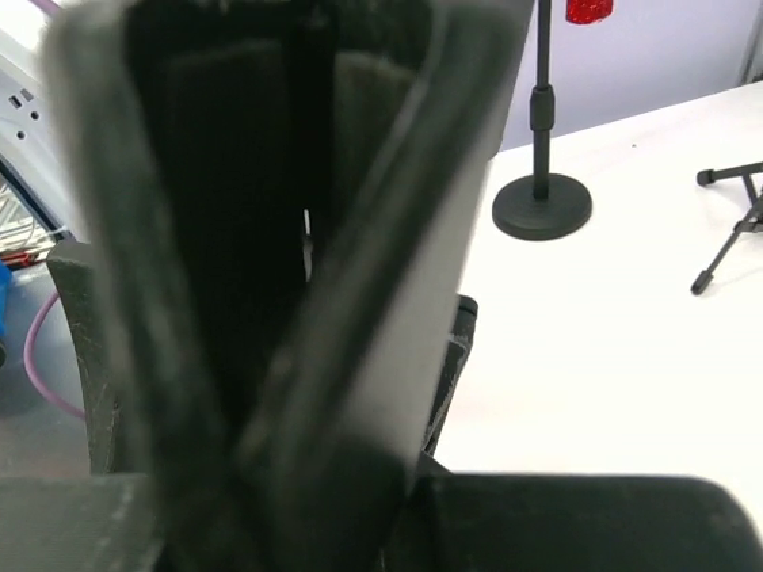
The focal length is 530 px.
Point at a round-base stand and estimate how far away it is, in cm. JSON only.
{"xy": [526, 217], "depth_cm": 60.1}
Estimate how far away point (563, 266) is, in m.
0.56
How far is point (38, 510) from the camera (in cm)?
3.2
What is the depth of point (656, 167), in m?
0.62
